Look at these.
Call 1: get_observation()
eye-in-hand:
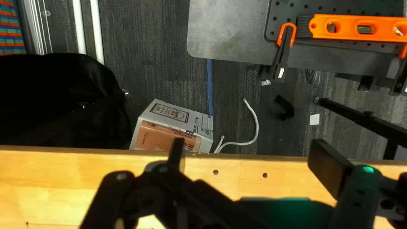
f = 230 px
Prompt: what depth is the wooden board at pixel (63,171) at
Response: 0.39 m

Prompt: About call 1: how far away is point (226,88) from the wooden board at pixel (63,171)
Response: 0.96 m

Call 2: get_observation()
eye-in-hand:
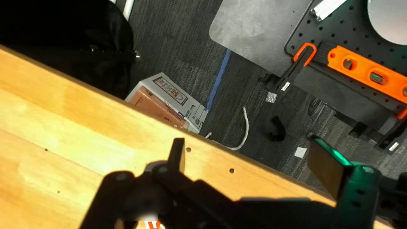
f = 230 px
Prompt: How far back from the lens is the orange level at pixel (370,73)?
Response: 0.42 m

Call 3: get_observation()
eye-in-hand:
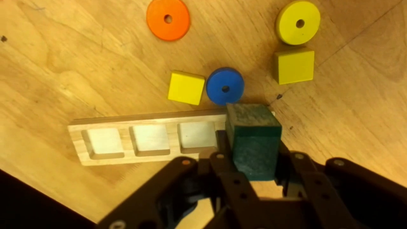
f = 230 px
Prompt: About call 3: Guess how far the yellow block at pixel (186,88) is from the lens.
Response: 0.23 m

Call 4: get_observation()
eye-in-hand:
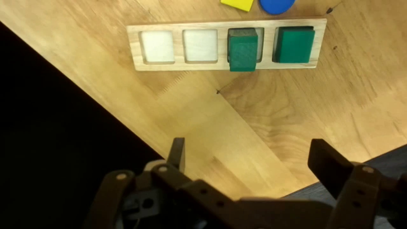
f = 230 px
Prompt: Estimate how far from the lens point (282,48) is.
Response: 0.24 m

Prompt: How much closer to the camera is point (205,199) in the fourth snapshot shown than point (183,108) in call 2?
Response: 0.99 m

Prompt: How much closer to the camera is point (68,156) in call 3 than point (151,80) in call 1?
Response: 1.00 m

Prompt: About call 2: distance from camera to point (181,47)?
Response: 1.25 m

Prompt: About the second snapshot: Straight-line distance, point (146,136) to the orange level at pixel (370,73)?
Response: 0.41 m

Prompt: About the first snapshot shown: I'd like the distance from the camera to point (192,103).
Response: 1.29 m

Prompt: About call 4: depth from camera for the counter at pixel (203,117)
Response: 0.33 m

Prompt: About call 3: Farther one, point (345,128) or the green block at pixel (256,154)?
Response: point (345,128)

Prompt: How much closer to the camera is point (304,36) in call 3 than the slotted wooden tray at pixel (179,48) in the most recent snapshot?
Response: 0.06 m

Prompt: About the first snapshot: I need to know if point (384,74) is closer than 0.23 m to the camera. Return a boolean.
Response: false

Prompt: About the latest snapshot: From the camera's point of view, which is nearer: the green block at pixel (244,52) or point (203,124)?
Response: the green block at pixel (244,52)

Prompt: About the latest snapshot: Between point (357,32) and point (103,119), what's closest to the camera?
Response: point (357,32)

